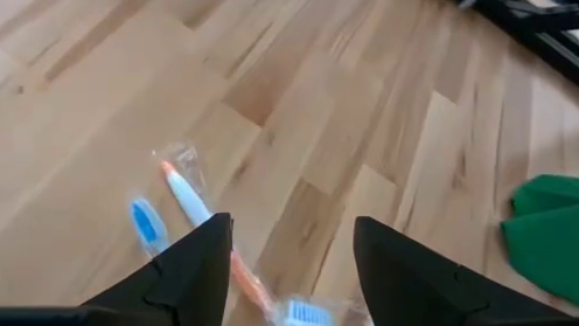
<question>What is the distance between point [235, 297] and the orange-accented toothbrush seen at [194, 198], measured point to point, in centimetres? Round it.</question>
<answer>7 centimetres</answer>
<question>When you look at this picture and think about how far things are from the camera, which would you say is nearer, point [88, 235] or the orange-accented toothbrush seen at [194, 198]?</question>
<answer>Point [88, 235]</answer>
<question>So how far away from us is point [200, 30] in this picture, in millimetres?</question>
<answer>313 millimetres</answer>
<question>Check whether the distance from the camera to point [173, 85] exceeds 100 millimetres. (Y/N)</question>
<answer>Y</answer>
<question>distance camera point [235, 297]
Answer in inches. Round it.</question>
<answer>9 inches</answer>
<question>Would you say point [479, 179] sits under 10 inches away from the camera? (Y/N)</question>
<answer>N</answer>
